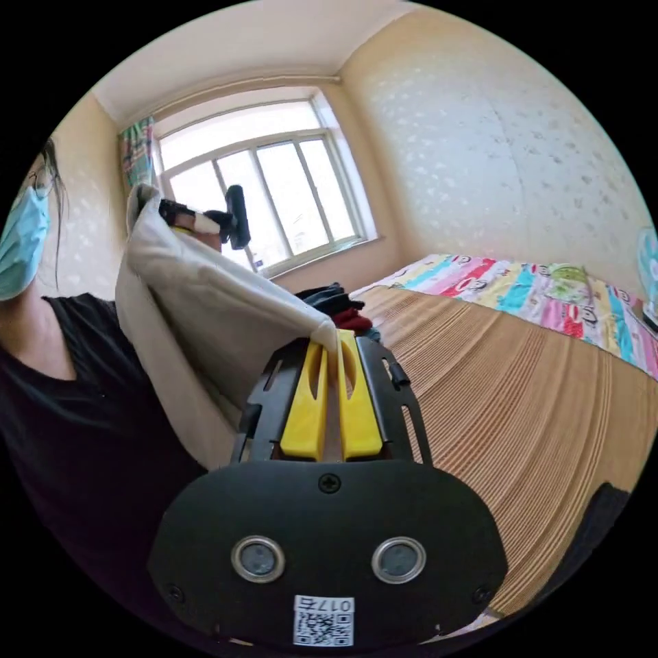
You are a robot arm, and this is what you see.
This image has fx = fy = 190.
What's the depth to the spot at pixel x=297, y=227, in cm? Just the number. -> 171
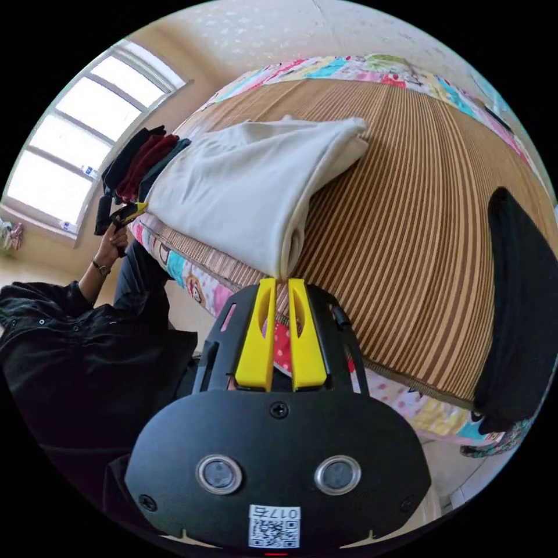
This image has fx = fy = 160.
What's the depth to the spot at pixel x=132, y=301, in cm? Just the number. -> 38
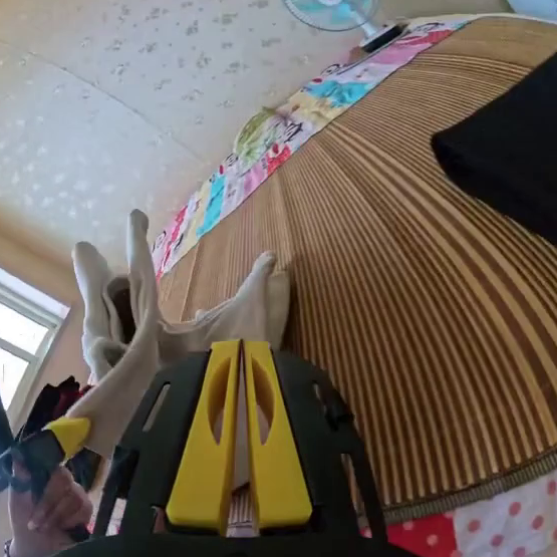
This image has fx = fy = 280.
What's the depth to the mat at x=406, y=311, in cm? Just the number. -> 26
